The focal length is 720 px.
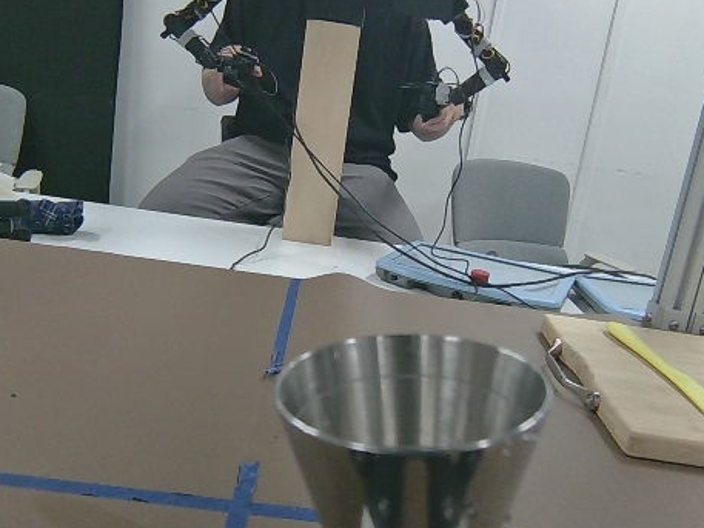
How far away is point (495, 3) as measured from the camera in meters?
2.464

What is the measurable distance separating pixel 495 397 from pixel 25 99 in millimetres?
2519

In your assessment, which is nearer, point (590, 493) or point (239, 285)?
point (590, 493)

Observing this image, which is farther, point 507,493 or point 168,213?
point 168,213

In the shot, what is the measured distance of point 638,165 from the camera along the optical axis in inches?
103.16

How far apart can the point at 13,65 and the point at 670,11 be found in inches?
87.24

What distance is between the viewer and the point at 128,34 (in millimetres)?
2414

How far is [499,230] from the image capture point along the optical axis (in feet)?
7.342

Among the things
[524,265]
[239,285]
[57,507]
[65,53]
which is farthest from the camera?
[65,53]

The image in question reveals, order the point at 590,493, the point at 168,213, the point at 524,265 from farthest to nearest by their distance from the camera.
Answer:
1. the point at 168,213
2. the point at 524,265
3. the point at 590,493

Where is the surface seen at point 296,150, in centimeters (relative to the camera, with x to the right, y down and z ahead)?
(-10.0, -20.5, 129.2)

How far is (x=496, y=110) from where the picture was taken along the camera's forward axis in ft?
8.403

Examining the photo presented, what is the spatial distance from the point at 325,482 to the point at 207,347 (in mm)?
415

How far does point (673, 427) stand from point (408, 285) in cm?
67.8

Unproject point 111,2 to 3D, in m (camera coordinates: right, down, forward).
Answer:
(-0.767, -0.837, 2.295)

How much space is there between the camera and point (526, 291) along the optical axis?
109.9cm

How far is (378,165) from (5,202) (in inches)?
35.11

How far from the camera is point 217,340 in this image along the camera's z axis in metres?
0.542

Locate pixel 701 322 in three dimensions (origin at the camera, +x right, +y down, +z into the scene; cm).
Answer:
(34.9, 5.8, 71.2)

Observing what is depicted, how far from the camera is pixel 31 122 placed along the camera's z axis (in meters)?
2.363

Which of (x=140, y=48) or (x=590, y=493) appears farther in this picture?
(x=140, y=48)

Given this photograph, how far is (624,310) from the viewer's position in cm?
107.8

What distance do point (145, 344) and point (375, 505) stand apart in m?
0.424
